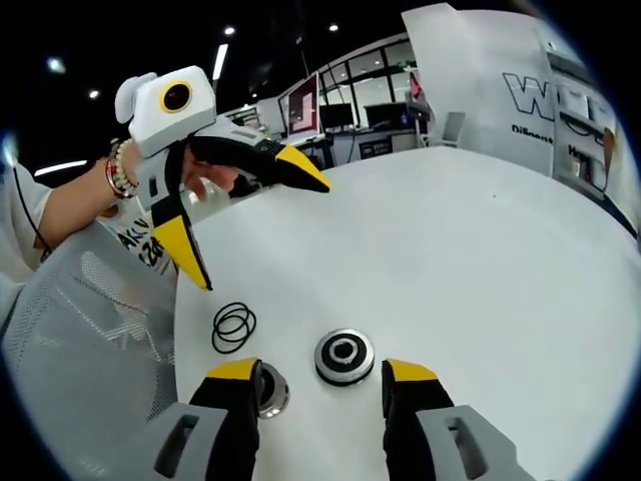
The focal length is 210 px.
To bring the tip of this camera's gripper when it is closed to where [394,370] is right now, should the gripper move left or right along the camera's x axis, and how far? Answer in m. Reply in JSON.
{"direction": "right", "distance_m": 0.029}

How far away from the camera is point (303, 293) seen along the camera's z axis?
0.22 meters

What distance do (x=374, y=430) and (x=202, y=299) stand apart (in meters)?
0.24

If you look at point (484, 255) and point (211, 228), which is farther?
point (211, 228)

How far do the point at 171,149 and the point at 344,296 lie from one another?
208mm

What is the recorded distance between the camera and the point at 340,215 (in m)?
0.35

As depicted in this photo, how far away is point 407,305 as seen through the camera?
17.8 cm

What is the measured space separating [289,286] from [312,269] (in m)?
0.04

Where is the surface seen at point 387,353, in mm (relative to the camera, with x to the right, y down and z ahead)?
(49, 73, 145)

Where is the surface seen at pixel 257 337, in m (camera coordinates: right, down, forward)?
(-0.060, 0.073, 0.179)

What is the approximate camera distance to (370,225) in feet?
1.00

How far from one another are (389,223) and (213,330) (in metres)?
0.27

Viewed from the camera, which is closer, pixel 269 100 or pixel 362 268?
pixel 362 268

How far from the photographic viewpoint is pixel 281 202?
1.526ft

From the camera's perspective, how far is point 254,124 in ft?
14.28

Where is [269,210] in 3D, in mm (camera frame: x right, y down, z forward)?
(-114, -100, 439)

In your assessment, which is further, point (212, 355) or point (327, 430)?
point (212, 355)

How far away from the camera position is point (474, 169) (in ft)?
1.62

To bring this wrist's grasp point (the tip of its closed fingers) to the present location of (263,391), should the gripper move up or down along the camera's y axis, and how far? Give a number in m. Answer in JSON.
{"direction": "down", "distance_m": 0.027}

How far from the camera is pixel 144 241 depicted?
1.911 ft

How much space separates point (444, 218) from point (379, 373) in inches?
10.05

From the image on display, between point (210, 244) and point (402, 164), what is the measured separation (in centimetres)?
57.8

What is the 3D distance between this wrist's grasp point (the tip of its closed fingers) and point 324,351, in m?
0.01

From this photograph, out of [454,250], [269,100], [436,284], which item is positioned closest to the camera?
[436,284]

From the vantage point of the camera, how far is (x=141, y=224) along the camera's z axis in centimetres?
58.9

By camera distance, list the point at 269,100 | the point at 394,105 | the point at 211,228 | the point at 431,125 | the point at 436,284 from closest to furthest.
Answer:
1. the point at 436,284
2. the point at 211,228
3. the point at 431,125
4. the point at 394,105
5. the point at 269,100

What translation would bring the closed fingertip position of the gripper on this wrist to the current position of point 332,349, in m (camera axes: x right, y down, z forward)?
(0.002, 0.002, 0.012)
